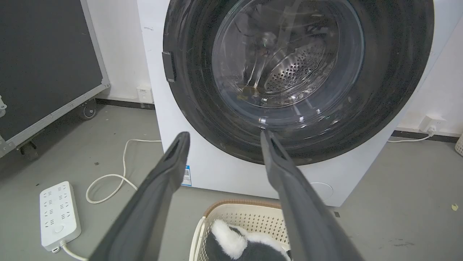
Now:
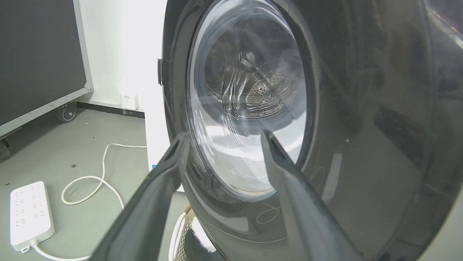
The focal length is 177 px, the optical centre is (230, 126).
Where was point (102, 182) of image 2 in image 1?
[123, 180]
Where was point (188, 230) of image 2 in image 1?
[209, 234]
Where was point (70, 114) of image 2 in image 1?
[91, 111]
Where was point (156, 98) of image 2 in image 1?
[165, 93]
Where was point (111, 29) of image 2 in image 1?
[120, 21]
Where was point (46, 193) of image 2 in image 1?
[72, 192]
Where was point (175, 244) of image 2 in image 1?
[196, 248]
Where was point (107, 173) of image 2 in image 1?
[128, 170]
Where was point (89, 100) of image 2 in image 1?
[108, 96]
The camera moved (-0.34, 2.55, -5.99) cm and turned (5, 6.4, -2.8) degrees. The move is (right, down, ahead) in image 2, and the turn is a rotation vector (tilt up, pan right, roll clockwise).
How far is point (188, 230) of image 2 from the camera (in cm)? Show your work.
In image 1: (209, 234)
Lens distortion: small
With the camera's turn undone = (209, 234) rotated by (-5, -6.4, 2.8) degrees = (181, 257)
Disparity in y = 257 - 230 = 27 px
Pixels from centre = 257 - 126 = 131 px
Depth = (focal length * move down - pixels from centre * move ahead) / disparity = (177 * 2.55 - 131 * (-5.99)) / 27 = (451.35 - (-784.69)) / 27 = 1236.04 / 27 = 45.8 cm
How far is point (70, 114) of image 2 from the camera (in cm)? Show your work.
In image 1: (91, 111)
Lens distortion: too large to triangulate
Depth by eye ≈ 99.2 cm
